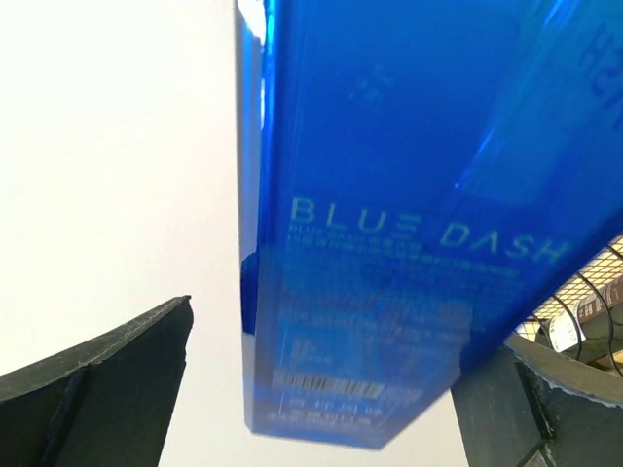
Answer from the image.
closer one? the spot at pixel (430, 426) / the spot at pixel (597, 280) the spot at pixel (597, 280)
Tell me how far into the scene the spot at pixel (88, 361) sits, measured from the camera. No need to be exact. roughly 0.09 m
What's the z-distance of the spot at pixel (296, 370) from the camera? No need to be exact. roughly 0.11 m
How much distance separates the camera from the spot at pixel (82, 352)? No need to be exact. roughly 0.10 m
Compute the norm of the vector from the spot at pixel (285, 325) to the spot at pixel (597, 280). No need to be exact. roughly 0.41 m
